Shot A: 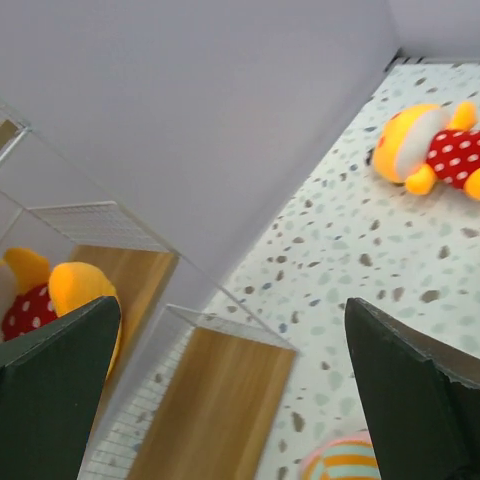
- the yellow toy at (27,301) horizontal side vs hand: Left.
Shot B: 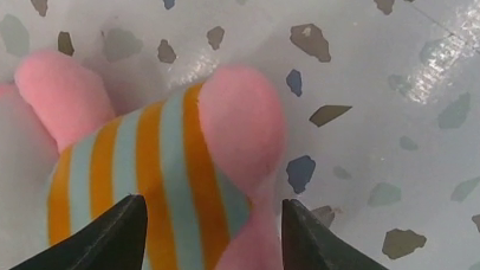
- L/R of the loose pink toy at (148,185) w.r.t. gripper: Left.
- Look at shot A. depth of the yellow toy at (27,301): 12.0 in.
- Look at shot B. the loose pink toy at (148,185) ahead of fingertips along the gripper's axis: 0.4 in.
